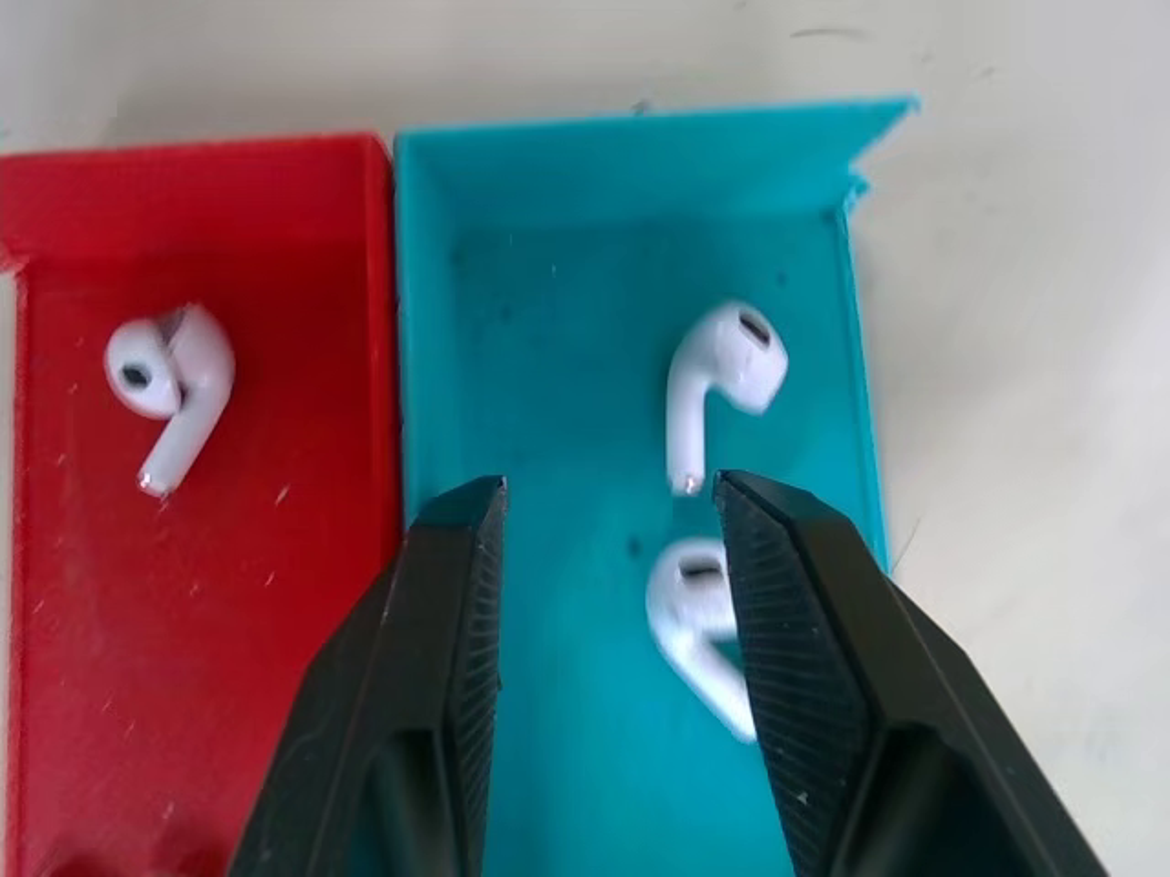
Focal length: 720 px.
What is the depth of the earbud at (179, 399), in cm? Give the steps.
Actual size ≈ 3.0 cm
Edge pixels: (156, 319), (196, 456)
Size in the image = √((196 − 156)² + (456 − 319)²) = 143 px
Distance = focal length × actual size / size in the image = 720 × 3.0 / 143 = 15.1 cm
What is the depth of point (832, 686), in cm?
6.4
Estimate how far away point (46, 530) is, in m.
0.156
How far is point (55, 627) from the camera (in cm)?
15.3
